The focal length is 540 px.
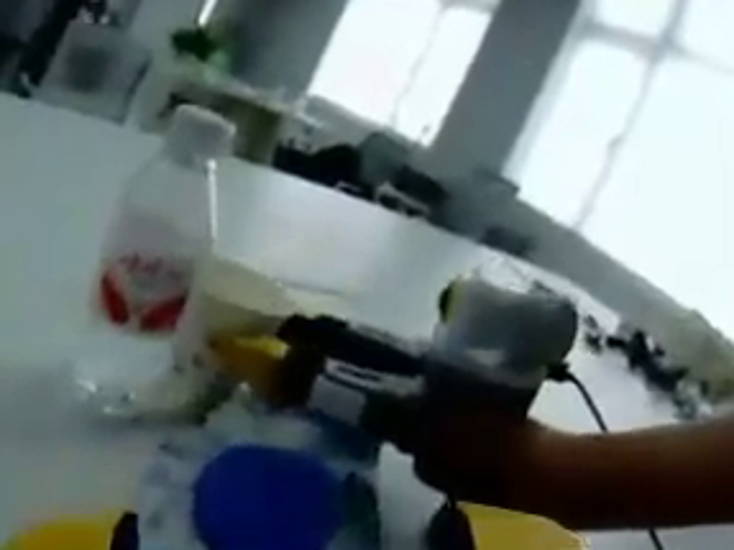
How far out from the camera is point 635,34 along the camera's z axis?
100.26 inches

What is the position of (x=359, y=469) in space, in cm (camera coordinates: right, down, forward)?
(-0.2, 12.6, 33.9)

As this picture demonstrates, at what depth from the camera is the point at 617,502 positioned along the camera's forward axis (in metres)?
0.264

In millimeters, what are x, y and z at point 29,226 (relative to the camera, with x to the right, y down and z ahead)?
(-305, -46, 424)

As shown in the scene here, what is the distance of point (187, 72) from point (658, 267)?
9.613 ft

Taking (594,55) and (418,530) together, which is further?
(594,55)

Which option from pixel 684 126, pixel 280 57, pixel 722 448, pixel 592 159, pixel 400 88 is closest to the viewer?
pixel 722 448

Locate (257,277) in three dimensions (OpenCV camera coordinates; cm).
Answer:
(-7.4, 0.2, 36.4)

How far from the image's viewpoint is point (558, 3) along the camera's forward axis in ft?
9.589

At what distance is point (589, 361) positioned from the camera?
1001 millimetres

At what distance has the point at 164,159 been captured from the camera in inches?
9.77

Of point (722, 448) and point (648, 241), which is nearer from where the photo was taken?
point (722, 448)

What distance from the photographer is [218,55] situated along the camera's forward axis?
3462 millimetres

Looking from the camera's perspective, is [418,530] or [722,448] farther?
[418,530]

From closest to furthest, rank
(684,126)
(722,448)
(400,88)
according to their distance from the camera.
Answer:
1. (722,448)
2. (684,126)
3. (400,88)

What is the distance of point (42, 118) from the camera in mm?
761

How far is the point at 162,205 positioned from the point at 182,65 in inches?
136.47

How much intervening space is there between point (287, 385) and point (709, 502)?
25.8 centimetres

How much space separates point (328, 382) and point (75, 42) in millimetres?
2055

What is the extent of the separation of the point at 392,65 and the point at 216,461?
404.7 centimetres

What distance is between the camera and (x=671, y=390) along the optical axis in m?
1.149

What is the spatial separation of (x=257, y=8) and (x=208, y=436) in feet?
20.080

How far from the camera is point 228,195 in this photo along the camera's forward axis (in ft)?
2.715
